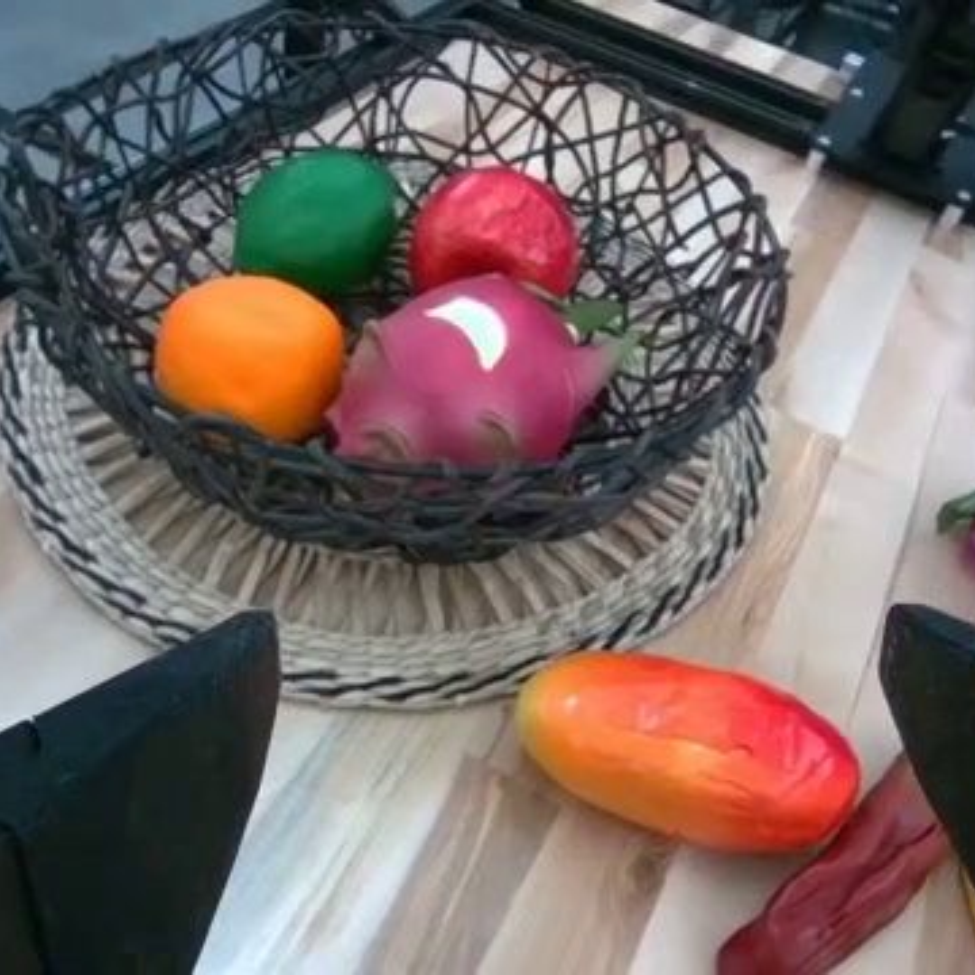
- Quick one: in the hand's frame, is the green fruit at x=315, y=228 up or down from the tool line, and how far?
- Up: 3.3 cm.
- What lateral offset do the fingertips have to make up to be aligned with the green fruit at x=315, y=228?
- Left: 10.1 cm.
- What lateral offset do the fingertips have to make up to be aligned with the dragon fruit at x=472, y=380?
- Left: 2.1 cm.
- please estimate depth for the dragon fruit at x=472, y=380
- Approx. 31.2 cm.
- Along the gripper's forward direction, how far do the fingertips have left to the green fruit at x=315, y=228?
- Approx. 34.1 cm.
